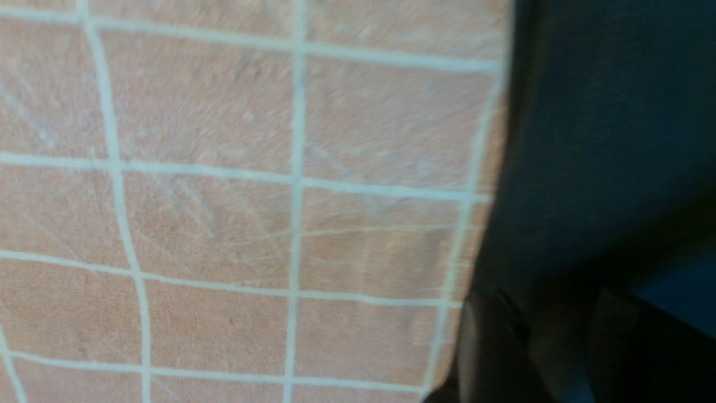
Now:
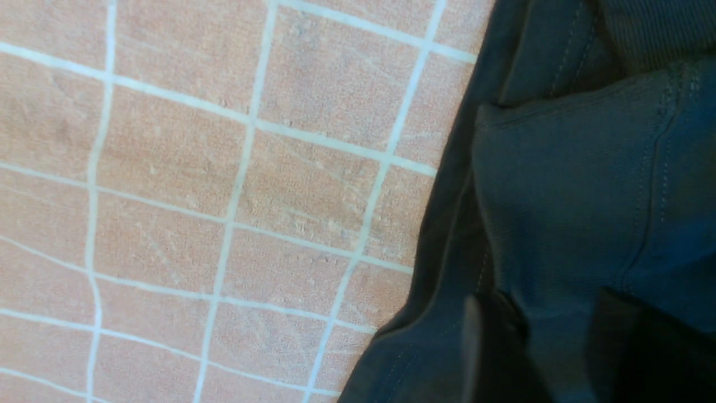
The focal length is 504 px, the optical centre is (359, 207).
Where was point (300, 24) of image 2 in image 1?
out of view
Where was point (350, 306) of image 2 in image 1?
[319, 151]
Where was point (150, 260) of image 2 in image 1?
[4, 117]
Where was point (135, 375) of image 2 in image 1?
[55, 304]
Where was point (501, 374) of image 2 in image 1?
on the gripper
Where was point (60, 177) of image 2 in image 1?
out of view
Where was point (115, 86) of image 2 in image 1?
out of view
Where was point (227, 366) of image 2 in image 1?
[170, 275]
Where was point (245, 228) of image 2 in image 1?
[119, 30]
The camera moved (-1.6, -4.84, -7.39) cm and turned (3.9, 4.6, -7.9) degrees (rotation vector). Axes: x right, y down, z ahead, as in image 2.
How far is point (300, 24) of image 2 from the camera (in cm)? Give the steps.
Match in image 1: out of view, so can't triangulate
Estimated depth ≈ 15.3 cm
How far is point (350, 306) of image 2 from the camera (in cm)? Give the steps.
Match in image 1: (319, 151)
Lens distortion: small
Without the rotation = (319, 151) rotated by (-3.9, -4.6, 7.9) degrees = (284, 177)
Shift in y = 177 − 306 = -129 px
Pixels from centre = 177 − 207 = -30 px
Depth = (focal length × move down − pixels from centre × move ahead) ÷ shift = (504 × (-4.84) − (-30) × (-7.39)) ÷ (-129) = (-2439.36 − 221.7) ÷ (-129) = -2661.06 ÷ (-129) = 20.6 cm
